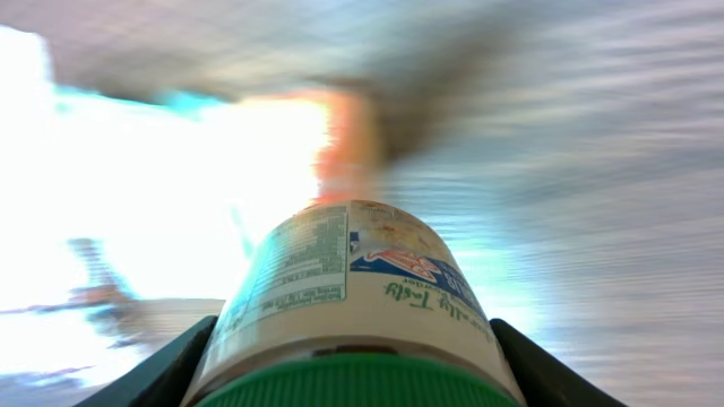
How far away does point 333,97 sit from the point where this was shot? Tell me briefly.
The camera is 6.5 inches from point 333,97.
How far away does point 179,279 sit from the point where this was shot? Tell me briefly.
The camera is 9.5 inches from point 179,279.
How far away does point 336,343 sit from the point where this was shot? Tell me briefly.
The camera is 2.4 inches from point 336,343.
